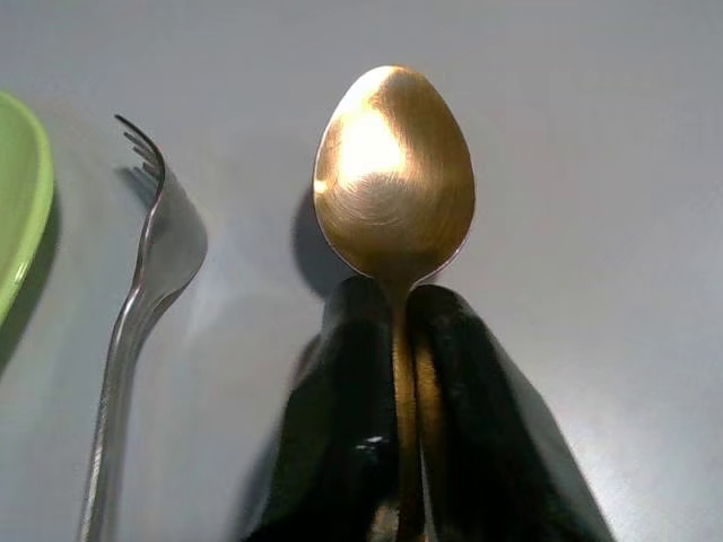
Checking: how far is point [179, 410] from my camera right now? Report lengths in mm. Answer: 111 mm.
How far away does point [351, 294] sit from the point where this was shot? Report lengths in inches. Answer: 3.7 in.
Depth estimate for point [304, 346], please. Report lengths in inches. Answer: 4.8 in.
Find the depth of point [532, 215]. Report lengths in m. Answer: 0.139 m.
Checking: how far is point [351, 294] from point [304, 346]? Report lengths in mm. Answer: 34 mm.
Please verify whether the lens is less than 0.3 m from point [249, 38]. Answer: Yes.
